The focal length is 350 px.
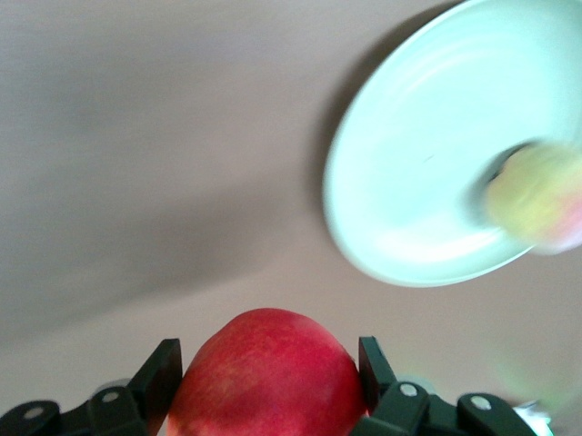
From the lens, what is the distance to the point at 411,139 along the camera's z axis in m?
0.252

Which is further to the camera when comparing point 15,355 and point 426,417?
point 15,355

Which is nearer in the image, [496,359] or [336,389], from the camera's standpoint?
[336,389]

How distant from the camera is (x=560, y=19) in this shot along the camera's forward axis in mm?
216

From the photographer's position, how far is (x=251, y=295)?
32.0 centimetres

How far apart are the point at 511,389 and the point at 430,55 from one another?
0.501 meters

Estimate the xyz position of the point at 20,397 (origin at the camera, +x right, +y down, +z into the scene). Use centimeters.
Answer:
(-27.0, 17.6, 34.6)

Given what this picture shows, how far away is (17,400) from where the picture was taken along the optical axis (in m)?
0.345

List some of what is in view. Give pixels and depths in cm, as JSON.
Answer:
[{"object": "apple", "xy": [265, 374], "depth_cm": 11.5}]

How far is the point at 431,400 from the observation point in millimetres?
110

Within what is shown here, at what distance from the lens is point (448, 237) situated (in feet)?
1.006

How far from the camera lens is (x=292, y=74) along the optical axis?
0.221 metres

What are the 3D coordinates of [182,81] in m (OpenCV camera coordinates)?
(-0.068, -0.084, 0.214)

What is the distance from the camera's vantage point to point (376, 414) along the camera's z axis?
0.093 meters

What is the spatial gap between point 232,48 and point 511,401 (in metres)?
0.611

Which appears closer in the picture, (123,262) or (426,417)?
(426,417)

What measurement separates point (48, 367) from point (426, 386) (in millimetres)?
434

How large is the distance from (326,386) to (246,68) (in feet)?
0.598
